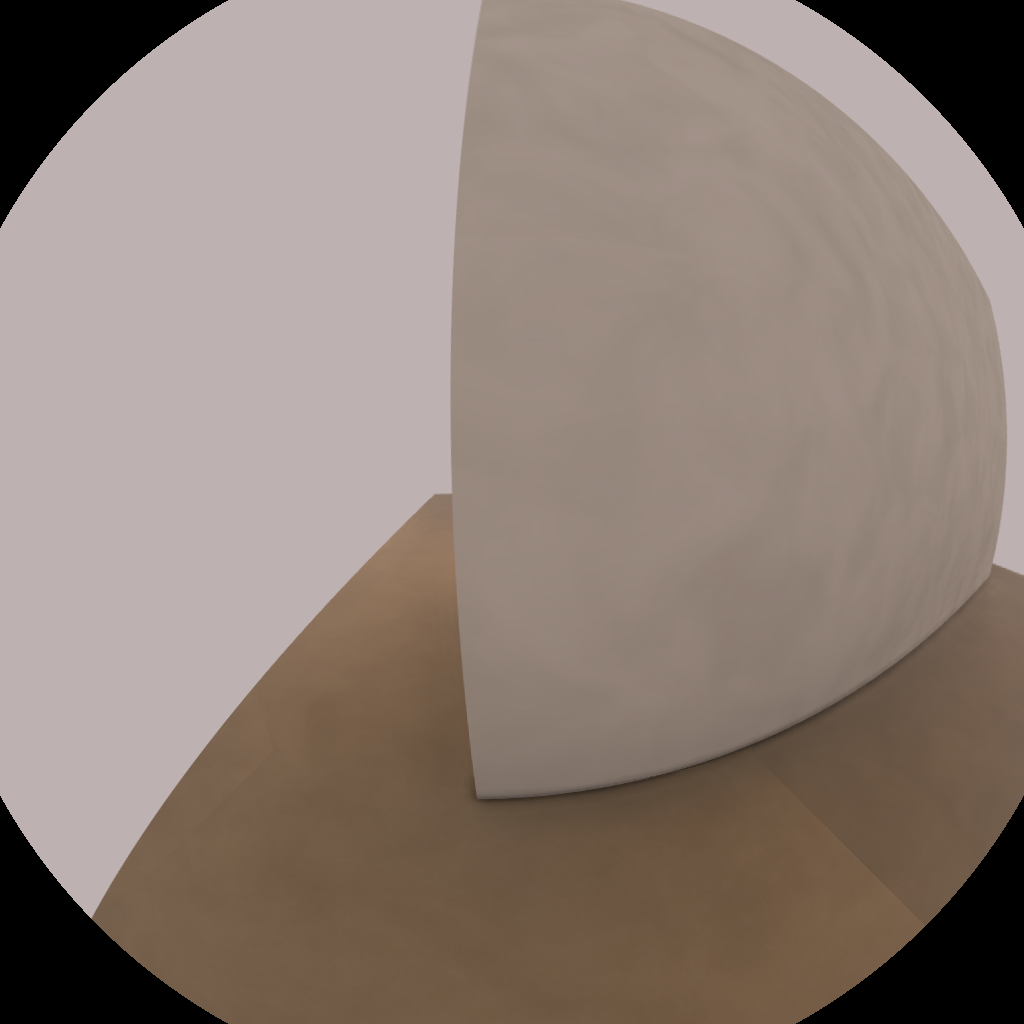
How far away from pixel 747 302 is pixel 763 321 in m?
0.05

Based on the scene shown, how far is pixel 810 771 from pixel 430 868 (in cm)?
100.1

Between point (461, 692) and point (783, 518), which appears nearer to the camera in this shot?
point (783, 518)

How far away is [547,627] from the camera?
0.57 metres

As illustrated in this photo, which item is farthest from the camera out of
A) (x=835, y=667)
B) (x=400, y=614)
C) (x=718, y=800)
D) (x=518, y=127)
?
(x=400, y=614)

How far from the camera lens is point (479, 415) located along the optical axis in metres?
0.50

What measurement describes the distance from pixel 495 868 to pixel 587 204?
4.190ft

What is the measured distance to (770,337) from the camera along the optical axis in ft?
1.63

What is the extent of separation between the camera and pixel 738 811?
0.51 meters

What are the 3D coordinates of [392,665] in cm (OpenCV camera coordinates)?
(-46.1, 59.2, 122.1)

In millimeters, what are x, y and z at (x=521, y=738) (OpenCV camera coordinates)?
(19, 463, 620)

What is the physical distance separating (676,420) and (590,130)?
63.3 centimetres

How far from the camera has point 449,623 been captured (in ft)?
5.18

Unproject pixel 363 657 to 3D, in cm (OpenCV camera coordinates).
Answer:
(-59.9, 58.7, 125.4)

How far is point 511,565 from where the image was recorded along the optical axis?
54.4cm

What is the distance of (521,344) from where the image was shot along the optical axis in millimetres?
481

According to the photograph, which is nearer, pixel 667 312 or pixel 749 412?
pixel 667 312

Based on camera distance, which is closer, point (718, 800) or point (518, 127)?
point (518, 127)

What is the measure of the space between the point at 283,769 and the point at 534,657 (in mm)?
808

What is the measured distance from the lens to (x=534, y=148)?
0.40m

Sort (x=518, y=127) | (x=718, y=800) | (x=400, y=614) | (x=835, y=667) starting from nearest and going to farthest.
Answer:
(x=518, y=127) < (x=718, y=800) < (x=835, y=667) < (x=400, y=614)

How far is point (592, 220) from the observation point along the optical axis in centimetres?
44.2

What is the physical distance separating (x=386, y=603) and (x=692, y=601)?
1.58m
